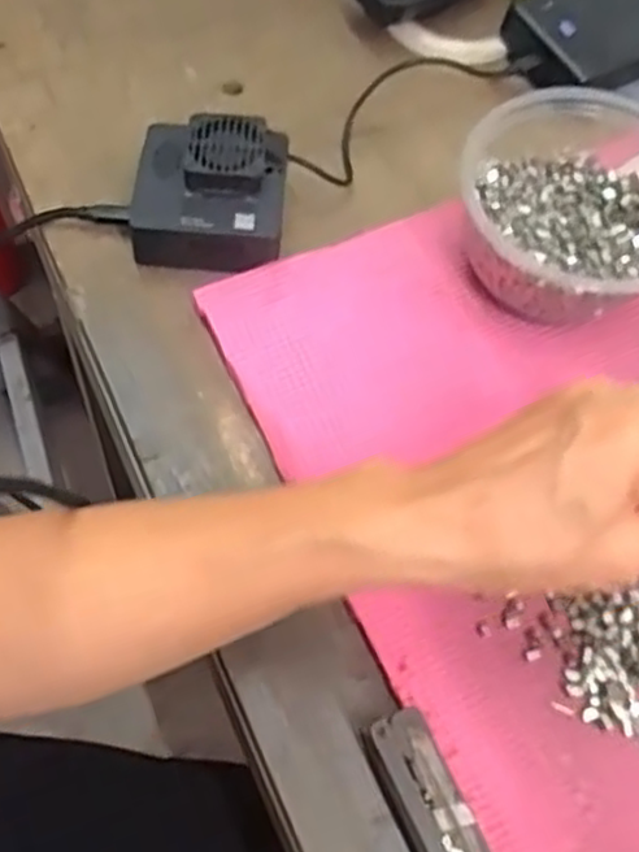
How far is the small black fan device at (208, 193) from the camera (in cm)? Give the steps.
Endpoints: (129, 202), (285, 201)
Actual span ≈ 8.2 cm
Span in the image = √((285 - 129)² + (202 - 201)²) = 156 px
Focal length ≈ 860 px
Depth = focal length · actual span / span in the image = 860 · 8.2 / 156 = 45.2 cm
